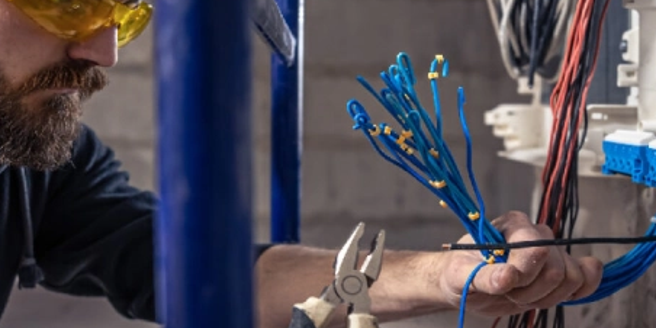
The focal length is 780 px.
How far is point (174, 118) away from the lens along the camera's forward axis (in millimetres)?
292

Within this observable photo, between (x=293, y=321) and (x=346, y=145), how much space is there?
2544 millimetres

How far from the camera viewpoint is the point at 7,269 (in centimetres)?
130

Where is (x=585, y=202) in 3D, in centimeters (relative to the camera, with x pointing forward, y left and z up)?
(126, -42, -6)

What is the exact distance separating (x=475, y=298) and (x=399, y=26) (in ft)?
8.09

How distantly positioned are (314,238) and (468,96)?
0.88m

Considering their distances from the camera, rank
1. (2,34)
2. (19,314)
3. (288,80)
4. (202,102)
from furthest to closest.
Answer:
1. (19,314)
2. (288,80)
3. (2,34)
4. (202,102)

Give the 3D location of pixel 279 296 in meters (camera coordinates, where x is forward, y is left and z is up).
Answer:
(1.16, 0.07, -0.20)

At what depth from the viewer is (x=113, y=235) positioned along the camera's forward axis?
4.29 feet

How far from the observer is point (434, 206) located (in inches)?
128

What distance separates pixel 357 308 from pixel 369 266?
0.04 m

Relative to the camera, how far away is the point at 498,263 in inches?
30.4

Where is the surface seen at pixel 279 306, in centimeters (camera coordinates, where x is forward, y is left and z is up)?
(116, 7, -21)

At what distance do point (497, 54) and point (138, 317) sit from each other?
2.24 metres

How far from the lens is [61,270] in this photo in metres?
1.39

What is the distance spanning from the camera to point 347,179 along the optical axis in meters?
3.26

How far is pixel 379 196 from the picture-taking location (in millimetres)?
3279

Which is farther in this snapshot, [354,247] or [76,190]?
[76,190]

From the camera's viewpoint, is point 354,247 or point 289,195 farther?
point 289,195

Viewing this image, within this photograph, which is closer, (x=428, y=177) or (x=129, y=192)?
(x=428, y=177)

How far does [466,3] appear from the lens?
10.5 ft

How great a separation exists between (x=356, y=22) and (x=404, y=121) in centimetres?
257

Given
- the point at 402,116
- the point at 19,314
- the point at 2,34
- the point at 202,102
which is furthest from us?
the point at 19,314
